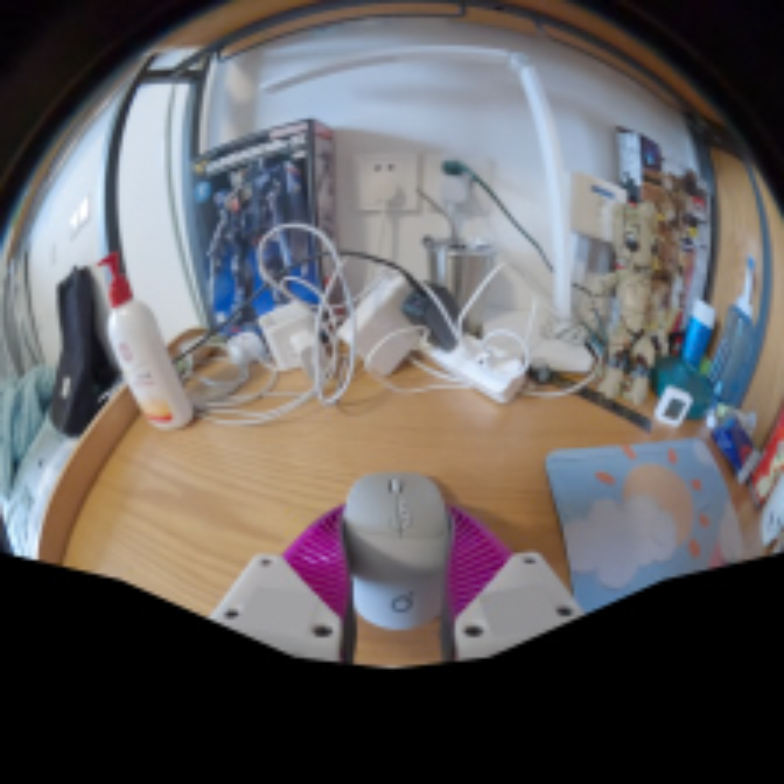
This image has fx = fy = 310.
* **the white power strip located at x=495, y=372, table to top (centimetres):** 4.6
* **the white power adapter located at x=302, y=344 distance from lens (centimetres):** 31.5
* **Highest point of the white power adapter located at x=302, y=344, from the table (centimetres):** 4.7
